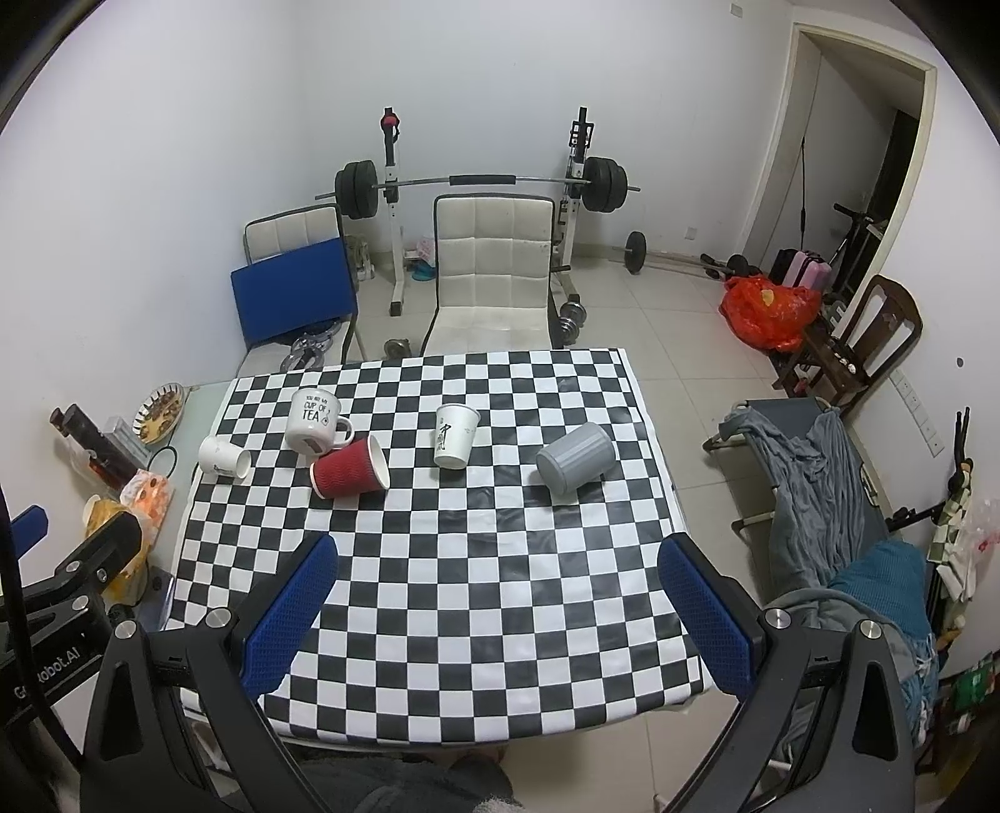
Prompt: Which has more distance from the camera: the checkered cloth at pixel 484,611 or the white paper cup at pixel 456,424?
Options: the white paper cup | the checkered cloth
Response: the white paper cup

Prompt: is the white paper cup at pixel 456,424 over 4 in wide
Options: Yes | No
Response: No

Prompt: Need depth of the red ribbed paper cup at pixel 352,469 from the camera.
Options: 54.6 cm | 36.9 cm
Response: 54.6 cm

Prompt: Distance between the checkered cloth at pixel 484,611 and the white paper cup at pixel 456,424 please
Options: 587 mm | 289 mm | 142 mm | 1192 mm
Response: 289 mm

